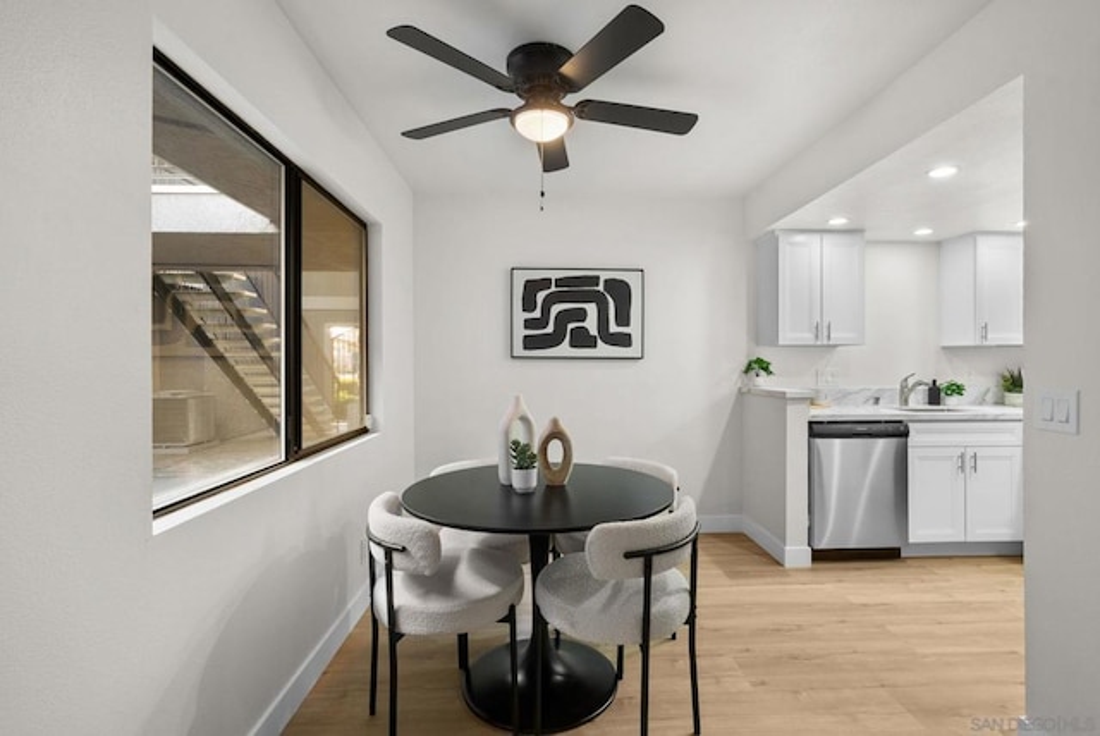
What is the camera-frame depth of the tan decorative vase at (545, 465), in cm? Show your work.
Edges: (552, 417), (561, 486)
Real span across the view ~ 28.3 cm
Span in the image = sqrt((561 - 552)**2 + (486 - 417)**2) = 70 px
Focal length ~ 550 px
Distance from the camera = focal length * real span / span in the image = 550 * 28.3 / 70 = 222.4 cm
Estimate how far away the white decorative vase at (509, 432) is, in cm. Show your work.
Edges: (518, 394), (509, 485)
Real span across the view ~ 37.7 cm
Span in the image = sqrt((518 - 509)**2 + (485 - 394)**2) = 91 px
Distance from the camera = focal length * real span / span in the image = 550 * 37.7 / 91 = 227.9 cm
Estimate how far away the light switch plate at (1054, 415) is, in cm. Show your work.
Edges: (1034, 412), (1079, 412)
Real span across the view ~ 13.9 cm
Span in the image = 1079 - 1034 = 45 px
Distance from the camera = focal length * real span / span in the image = 550 * 13.9 / 45 = 169.9 cm
